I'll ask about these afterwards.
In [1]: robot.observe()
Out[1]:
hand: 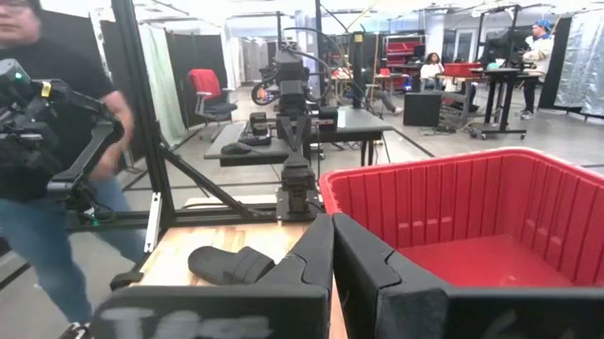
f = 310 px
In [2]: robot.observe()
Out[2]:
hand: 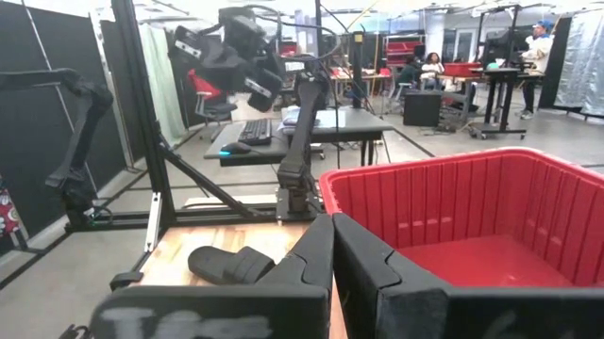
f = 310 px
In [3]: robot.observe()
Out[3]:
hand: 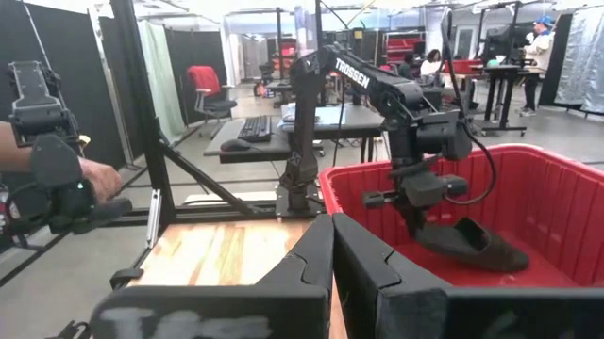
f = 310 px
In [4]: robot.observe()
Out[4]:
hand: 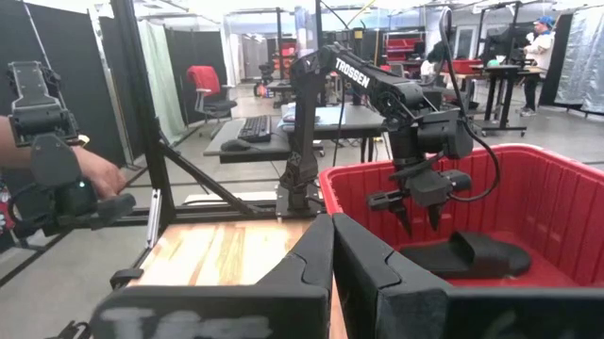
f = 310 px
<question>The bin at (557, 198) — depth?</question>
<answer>Looking through the camera, the bin at (557, 198) is about 0.56 meters away.</answer>
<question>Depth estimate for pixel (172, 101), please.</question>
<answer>Pixel (172, 101) lies at roughly 4.55 meters from the camera.</answer>
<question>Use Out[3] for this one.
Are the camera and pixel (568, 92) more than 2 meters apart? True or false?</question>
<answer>true</answer>
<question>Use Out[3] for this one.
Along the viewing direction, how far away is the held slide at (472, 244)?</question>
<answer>The held slide at (472, 244) is at a depth of 0.58 meters.</answer>
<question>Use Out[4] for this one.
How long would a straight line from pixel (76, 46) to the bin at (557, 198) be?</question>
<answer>Between pixel (76, 46) and the bin at (557, 198), the distance is 3.83 meters.</answer>
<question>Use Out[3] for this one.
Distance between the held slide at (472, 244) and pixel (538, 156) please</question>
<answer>The segment joining the held slide at (472, 244) and pixel (538, 156) has a length of 0.22 meters.</answer>
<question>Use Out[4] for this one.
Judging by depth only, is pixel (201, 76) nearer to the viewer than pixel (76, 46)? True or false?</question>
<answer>false</answer>
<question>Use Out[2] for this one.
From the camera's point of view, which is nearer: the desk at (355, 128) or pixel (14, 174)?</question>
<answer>Of pixel (14, 174) and the desk at (355, 128), the one nearer the lens is the desk at (355, 128).</answer>
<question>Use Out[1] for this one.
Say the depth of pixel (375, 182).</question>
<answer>The depth of pixel (375, 182) is 0.63 meters.</answer>
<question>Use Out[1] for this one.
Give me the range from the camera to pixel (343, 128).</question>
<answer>The scene depth at pixel (343, 128) is 1.39 meters.</answer>
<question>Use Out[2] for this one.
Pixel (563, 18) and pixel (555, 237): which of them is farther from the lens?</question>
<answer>Depth comparison of pixel (563, 18) and pixel (555, 237): the farther is pixel (563, 18).</answer>
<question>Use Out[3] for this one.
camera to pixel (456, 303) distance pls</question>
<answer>The camera sees pixel (456, 303) at a depth of 0.04 meters.</answer>
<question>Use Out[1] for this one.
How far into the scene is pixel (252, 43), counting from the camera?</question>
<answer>Pixel (252, 43) is at a depth of 4.84 meters.</answer>
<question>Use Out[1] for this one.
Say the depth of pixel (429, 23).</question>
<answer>In camera coordinates, pixel (429, 23) has a depth of 5.15 meters.</answer>
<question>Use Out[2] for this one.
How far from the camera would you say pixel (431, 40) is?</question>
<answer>The scene depth at pixel (431, 40) is 5.25 meters.</answer>
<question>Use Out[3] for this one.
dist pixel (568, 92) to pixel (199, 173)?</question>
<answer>In the real scene, pixel (568, 92) and pixel (199, 173) are separated by 5.04 meters, point to point.</answer>
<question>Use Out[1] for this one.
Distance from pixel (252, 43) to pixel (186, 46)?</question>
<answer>Taking depth into account, pixel (186, 46) and pixel (252, 43) are 1.03 meters apart.</answer>
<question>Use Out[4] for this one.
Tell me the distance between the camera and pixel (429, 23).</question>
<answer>The distance from the camera to pixel (429, 23) comes out to 4.81 meters.</answer>
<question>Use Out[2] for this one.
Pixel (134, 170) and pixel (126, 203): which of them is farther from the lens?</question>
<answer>Of pixel (134, 170) and pixel (126, 203), the one farther from the camera is pixel (134, 170).</answer>
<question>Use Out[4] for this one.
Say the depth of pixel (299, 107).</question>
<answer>The image puts pixel (299, 107) at a depth of 0.73 meters.</answer>
